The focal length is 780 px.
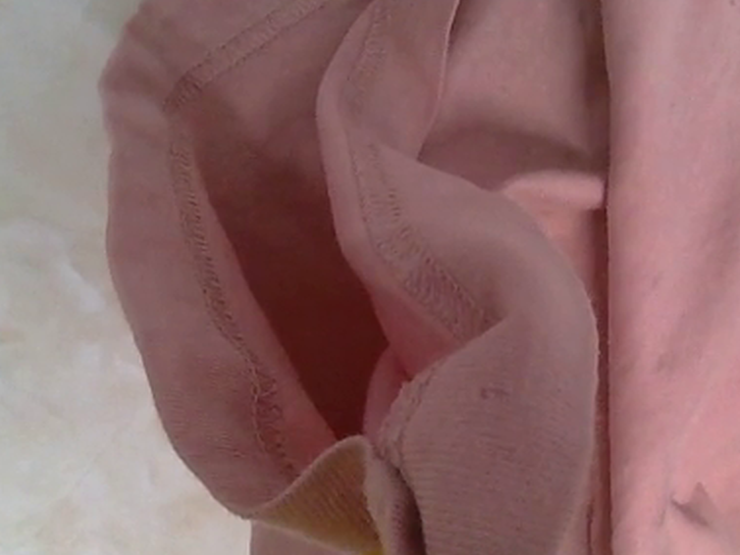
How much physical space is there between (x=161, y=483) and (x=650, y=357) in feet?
0.435

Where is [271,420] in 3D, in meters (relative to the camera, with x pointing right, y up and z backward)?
(-0.021, -0.032, -0.172)

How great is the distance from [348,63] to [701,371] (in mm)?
127

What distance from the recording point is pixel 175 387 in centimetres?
17.4

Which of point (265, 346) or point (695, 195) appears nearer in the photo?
point (265, 346)

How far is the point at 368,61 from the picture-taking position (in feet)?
0.661

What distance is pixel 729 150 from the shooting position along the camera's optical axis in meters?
0.210

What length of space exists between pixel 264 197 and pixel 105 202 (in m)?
0.038

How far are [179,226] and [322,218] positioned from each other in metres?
0.036

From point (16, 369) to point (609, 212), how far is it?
0.155m

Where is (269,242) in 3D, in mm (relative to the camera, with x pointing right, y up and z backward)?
(-25, 9, -197)

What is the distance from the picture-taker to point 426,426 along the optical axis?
8.0 cm

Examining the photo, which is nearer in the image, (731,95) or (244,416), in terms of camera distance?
(244,416)

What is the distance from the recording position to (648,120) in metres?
0.205

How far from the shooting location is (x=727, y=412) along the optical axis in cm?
22.1

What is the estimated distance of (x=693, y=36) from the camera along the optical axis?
0.209 m

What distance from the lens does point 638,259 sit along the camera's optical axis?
0.203 metres

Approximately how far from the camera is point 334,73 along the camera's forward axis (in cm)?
19.9

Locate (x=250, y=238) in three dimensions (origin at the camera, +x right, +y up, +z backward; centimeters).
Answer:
(-2.9, 1.0, -19.6)

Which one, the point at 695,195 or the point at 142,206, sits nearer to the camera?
the point at 142,206

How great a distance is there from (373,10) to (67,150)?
8.4cm
